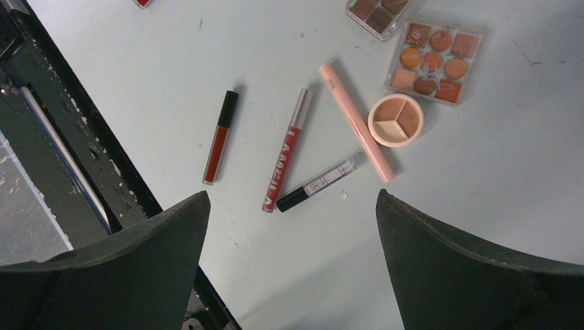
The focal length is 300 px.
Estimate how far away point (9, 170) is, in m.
0.40
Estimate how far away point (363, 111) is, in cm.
29.3
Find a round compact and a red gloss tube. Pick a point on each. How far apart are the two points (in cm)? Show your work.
Round compact: at (396, 115), depth ≈ 27.4 cm
Red gloss tube: at (303, 103), depth ≈ 29.8 cm
Difference in the image plane ≈ 8.7 cm
Depth difference = 29.8 − 27.4 = 2.4 cm
Total distance = √(difference in the image plane² + depth difference²) = √(8.7² + 2.4²) = 9.0 cm
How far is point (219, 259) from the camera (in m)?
0.34
